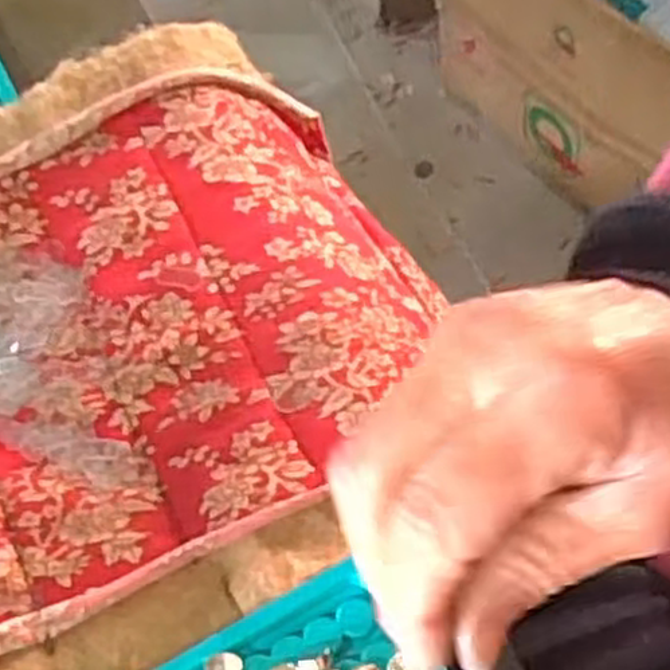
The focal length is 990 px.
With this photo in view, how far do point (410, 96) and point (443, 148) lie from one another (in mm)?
100

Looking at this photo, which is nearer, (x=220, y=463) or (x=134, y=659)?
(x=134, y=659)

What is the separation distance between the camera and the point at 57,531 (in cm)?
32.2

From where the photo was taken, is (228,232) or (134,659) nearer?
(134,659)

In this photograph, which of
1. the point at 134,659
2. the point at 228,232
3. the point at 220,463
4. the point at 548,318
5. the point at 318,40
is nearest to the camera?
the point at 548,318

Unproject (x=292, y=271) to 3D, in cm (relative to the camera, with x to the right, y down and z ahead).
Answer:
(-1.6, -2.2, 37.1)

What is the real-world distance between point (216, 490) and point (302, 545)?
35 mm

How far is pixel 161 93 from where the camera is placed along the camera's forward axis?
411mm

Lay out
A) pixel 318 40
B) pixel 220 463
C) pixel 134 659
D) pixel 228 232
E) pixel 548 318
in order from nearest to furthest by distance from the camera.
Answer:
pixel 548 318 → pixel 134 659 → pixel 220 463 → pixel 228 232 → pixel 318 40

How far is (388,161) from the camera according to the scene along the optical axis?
1304mm

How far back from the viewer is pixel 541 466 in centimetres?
22.2

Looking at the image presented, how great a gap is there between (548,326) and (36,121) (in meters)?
0.249

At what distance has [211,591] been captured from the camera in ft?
1.018

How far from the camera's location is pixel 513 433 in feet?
0.729

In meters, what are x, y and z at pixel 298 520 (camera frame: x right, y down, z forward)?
(-0.012, 0.060, 0.316)

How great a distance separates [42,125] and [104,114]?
24 millimetres

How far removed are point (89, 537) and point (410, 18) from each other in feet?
3.928

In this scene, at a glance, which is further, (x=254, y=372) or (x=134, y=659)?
(x=254, y=372)

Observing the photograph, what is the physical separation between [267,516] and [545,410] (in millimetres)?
124

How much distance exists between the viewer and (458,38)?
1.256 meters

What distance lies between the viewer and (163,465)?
0.337 metres

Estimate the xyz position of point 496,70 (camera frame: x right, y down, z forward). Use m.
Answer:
(0.183, -0.293, 1.196)

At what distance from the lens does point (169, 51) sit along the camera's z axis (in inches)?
16.79
